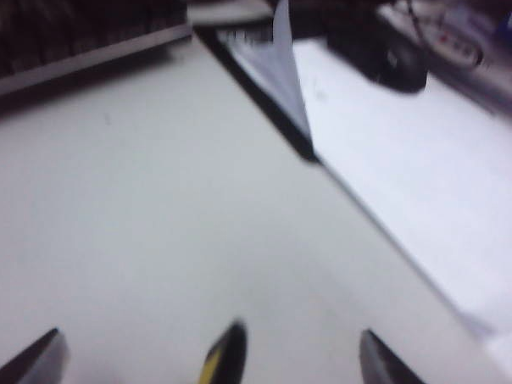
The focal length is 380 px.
How big is the sideways gap from the hand to the black mouse, and which way in mm?

right by 140 millimeters

